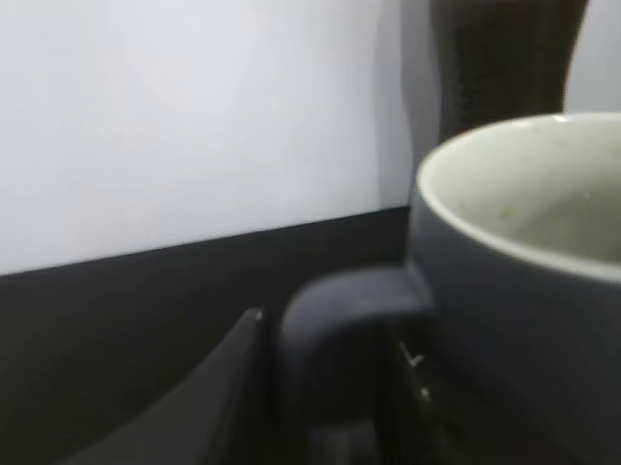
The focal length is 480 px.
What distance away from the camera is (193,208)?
266mm

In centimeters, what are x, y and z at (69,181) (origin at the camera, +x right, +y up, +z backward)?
(-12.5, 1.8, -25.0)

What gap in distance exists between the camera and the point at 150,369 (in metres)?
0.185

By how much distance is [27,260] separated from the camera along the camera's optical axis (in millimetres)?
265

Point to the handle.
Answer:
[340, 320]

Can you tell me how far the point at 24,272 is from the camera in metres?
0.265

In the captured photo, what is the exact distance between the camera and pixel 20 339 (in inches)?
8.32

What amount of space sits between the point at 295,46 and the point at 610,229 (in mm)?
164

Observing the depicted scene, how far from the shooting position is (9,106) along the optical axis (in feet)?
0.757

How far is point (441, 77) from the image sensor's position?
0.213 m

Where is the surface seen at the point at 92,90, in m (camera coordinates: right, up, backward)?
(-0.106, 0.061, -0.233)

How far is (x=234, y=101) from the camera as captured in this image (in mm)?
243

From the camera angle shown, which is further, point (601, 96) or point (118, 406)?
point (601, 96)

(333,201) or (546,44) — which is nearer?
(546,44)

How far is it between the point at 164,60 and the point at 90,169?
6.9cm

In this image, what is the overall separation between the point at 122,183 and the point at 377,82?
0.145m

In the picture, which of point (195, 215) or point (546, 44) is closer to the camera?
point (546, 44)

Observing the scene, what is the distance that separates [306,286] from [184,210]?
0.290 feet
